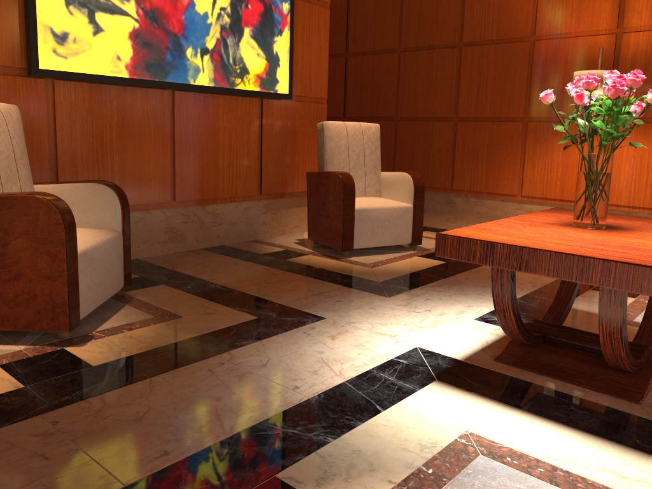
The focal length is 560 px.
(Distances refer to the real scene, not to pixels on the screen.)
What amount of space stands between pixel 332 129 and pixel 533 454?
315 centimetres

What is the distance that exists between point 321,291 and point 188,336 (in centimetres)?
94

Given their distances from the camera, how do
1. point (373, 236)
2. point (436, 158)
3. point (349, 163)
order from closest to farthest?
point (373, 236) → point (349, 163) → point (436, 158)

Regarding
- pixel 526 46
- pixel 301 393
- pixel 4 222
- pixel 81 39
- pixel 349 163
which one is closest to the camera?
pixel 301 393

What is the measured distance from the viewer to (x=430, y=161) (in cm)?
655

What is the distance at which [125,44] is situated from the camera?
343 cm

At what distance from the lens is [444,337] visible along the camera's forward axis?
2.47 meters

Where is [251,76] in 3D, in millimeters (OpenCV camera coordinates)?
(-556, -1080, 4195)

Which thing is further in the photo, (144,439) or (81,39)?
(81,39)

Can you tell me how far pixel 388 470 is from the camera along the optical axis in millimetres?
1473

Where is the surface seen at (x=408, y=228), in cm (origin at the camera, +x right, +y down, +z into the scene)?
(62, 5, 427)

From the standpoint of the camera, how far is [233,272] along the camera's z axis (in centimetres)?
348

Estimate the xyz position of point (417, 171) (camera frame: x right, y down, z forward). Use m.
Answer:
(1.08, -0.60, 6.68)

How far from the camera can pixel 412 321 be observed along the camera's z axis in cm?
266

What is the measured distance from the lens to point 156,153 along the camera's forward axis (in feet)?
12.3

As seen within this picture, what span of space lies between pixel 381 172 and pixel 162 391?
3.05 metres

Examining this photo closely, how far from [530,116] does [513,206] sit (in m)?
0.95

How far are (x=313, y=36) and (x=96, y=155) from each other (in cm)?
215

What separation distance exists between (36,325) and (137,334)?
0.39m

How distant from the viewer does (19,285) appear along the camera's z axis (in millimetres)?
2236

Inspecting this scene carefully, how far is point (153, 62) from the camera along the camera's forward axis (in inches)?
141

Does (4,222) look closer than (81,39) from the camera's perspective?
Yes

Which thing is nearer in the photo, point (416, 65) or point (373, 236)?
point (373, 236)
